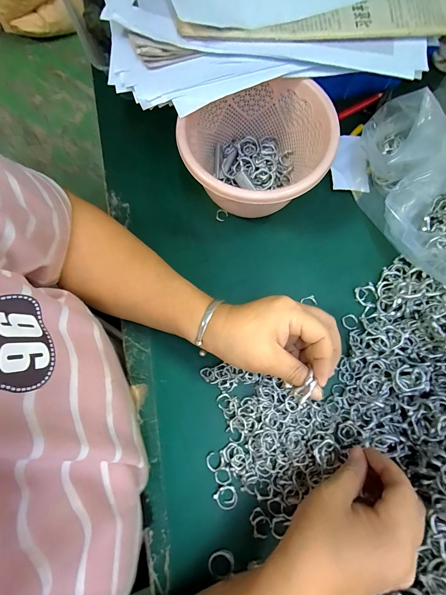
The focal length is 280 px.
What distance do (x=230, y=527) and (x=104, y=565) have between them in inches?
4.85

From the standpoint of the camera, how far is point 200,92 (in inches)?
10.36

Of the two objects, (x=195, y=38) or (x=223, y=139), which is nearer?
(x=195, y=38)

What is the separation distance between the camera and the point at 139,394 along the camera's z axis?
0.967ft

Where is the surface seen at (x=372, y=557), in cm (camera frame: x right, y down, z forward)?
(9.5, 16.5, 18.0)

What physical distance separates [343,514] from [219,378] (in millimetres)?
147

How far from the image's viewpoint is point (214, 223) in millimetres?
339

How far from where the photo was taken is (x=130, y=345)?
1.006 feet

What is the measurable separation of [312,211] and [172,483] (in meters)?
0.33

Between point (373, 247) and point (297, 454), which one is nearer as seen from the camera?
point (297, 454)

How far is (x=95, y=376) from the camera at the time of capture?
21.0 centimetres

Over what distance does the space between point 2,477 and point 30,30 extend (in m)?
2.17

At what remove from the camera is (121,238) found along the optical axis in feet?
0.88

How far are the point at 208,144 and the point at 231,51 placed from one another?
84 mm

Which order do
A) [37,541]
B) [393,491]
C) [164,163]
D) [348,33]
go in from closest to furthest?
[37,541] → [393,491] → [348,33] → [164,163]

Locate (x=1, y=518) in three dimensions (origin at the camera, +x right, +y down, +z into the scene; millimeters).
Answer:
(-115, 115, 147)

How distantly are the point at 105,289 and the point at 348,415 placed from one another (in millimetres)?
268

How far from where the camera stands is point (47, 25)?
1448 mm

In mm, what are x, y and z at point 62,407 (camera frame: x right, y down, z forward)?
(-100, 69, 177)

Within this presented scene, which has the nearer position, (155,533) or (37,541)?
(37,541)

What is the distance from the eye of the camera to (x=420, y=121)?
10.51 inches

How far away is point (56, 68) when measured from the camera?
151.7 centimetres

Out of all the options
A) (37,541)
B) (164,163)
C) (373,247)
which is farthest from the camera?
(164,163)
